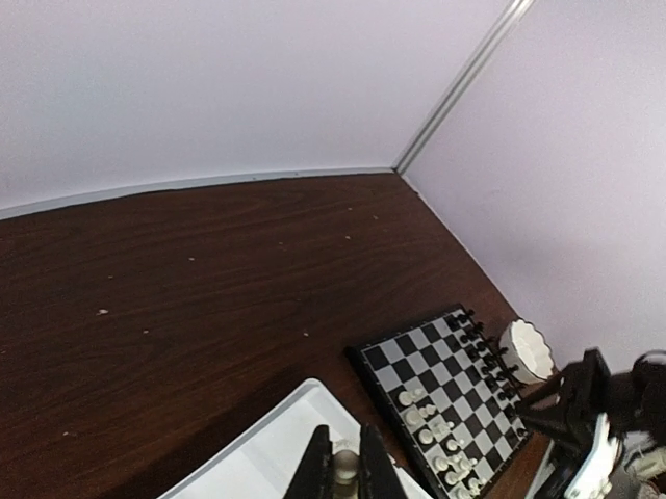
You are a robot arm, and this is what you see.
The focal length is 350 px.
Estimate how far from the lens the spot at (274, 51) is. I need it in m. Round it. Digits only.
0.44
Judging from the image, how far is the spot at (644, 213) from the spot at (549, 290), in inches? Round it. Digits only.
11
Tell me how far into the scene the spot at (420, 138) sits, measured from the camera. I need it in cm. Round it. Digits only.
87
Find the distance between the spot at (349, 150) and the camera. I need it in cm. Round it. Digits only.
75
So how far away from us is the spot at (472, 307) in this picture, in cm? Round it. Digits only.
67
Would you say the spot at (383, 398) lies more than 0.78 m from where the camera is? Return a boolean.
false
